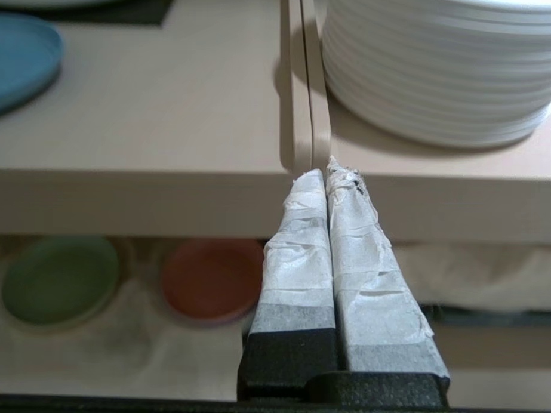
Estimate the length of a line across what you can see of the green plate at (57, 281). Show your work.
Physical size ≈ 19.8 cm
Opposite edges: (3, 281), (117, 281)
Size in the image = 117 - 3 = 114 px
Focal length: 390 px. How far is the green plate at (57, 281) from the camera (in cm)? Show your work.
Distance = focal length × physical size / size in the image = 390 × 19.8 / 114 = 67.7 cm
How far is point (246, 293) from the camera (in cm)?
66.8
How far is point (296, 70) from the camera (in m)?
0.367
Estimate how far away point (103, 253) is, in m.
0.726
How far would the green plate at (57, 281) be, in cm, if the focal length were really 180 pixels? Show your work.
Distance = focal length × physical size / size in the image = 180 × 19.8 / 114 = 31.3 cm
